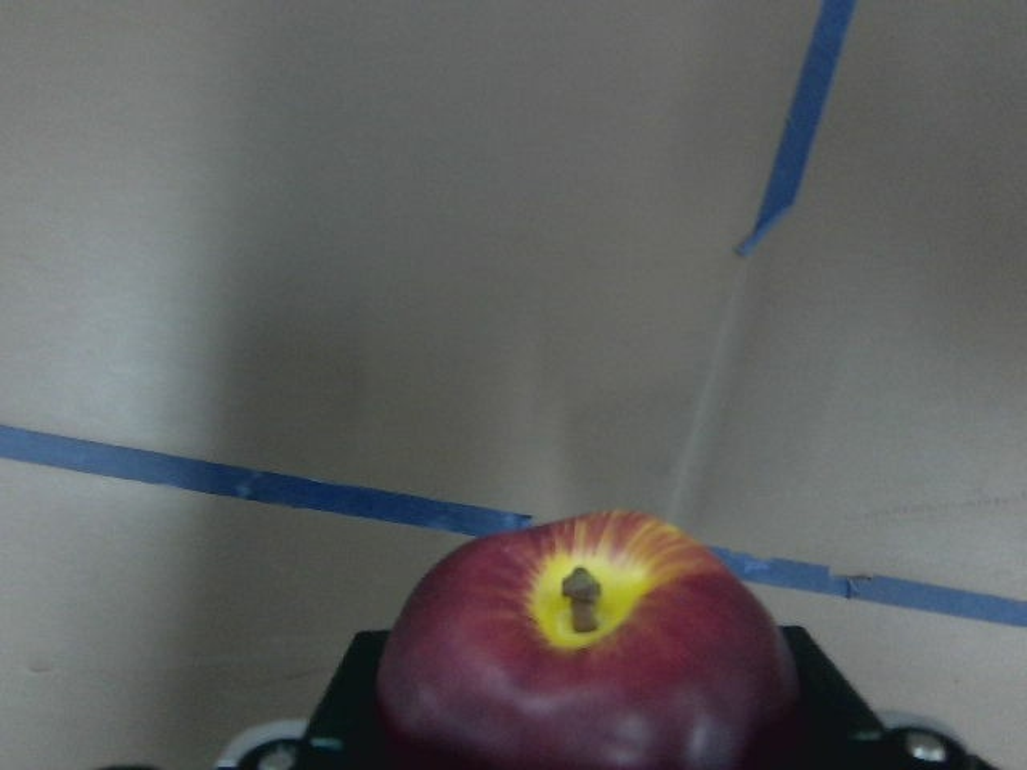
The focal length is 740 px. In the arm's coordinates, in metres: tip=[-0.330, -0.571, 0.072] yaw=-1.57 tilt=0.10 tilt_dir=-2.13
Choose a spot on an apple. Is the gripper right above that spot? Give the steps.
Apple: pixel (583, 642)
Where the gripper would land: (575, 654)
Error right in the image ≈ -0.002 m
Error up in the image ≈ 0.014 m
Image right, in the arm's axes = (cos(yaw), sin(yaw)) = (cos(-1.57), sin(-1.57)) = (0.001, -1.000)
Image up, in the arm's axes = (-sin(yaw), cos(yaw)) = (1.000, 0.001)
Move = error right × image right + error up × image up = -0.002 × (0.001, -1.000) + 0.014 × (1.000, 0.001) = (0.014, 0.002) m
Goal = tip + move = (-0.330, -0.571) + (0.014, 0.002) = (-0.316, -0.569) m
Length of the move = √(0.014² + 0.002²) = 0.014 m
Lined up (within 0.02 m)? 0.014 < 0.02, so yes
